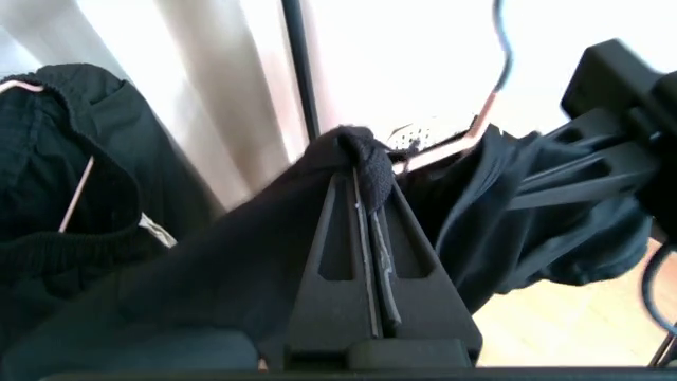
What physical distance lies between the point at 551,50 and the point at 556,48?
16 mm

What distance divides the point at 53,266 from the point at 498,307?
1317 millimetres

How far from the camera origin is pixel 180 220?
1.694 ft

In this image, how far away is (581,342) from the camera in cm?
116.0

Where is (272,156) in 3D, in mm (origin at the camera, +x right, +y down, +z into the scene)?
(-142, -78, 783)

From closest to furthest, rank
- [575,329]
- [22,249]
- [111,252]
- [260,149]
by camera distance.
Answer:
[22,249]
[111,252]
[260,149]
[575,329]

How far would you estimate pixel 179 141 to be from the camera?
23.60 inches

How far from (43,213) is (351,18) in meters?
0.581

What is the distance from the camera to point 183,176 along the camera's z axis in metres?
0.564

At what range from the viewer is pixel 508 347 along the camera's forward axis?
46.01 inches

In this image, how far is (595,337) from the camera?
3.822ft

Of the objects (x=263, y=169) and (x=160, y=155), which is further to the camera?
(x=263, y=169)

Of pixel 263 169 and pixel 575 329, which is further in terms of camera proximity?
pixel 575 329

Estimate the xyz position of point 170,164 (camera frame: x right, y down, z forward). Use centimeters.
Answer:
(-24.3, -3.8, 50.8)

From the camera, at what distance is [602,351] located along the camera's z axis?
1.139 meters

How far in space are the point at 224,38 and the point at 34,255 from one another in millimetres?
374

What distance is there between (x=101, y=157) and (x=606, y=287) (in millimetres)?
1586

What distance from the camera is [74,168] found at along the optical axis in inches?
14.71

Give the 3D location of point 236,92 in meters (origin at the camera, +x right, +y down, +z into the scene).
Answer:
(-0.169, -0.168, 0.590)

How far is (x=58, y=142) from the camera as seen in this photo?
0.361 m

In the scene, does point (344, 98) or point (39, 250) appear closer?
point (39, 250)

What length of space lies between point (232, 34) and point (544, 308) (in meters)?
1.336

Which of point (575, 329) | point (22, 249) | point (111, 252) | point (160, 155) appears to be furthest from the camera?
point (575, 329)
